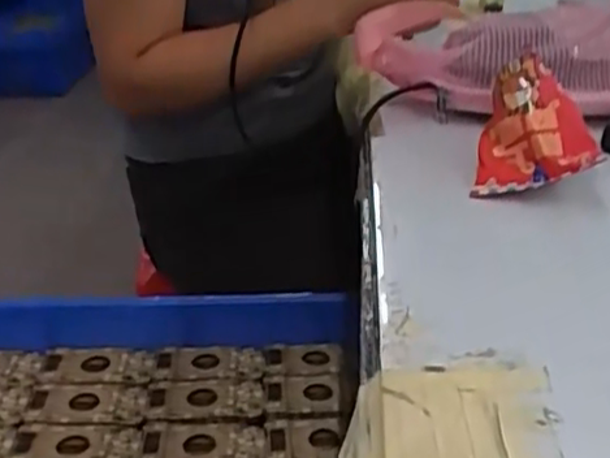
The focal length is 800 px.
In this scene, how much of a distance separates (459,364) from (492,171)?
0.701 feet

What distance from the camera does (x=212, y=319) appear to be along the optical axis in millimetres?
721

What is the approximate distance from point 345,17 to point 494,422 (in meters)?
0.56

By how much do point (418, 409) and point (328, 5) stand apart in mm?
507

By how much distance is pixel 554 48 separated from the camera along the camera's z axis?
635 mm

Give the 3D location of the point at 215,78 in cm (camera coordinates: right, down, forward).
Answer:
(-9.0, -15.0, 80.3)

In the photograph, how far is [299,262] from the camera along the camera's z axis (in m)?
1.19

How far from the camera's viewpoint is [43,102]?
2440 millimetres

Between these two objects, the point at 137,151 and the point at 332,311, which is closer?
the point at 332,311

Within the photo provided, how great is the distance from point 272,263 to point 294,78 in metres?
0.34

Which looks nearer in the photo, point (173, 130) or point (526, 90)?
point (526, 90)

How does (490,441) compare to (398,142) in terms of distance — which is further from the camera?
(398,142)

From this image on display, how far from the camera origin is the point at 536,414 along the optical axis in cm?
33.8

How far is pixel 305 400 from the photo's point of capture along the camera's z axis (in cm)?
67.5

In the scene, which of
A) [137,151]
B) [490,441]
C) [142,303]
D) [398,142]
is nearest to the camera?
[490,441]

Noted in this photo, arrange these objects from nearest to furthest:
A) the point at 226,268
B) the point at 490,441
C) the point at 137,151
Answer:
the point at 490,441
the point at 137,151
the point at 226,268

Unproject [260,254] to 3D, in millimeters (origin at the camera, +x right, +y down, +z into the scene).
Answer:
(-64, 37, 1154)

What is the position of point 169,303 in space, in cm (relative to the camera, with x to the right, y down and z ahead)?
(-12.1, 6.7, 71.6)

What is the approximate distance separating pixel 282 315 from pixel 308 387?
7.5 cm

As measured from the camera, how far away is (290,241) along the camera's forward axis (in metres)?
1.12

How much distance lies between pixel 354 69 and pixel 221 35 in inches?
5.28

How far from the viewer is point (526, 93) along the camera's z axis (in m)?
0.56

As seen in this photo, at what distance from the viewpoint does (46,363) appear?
715mm
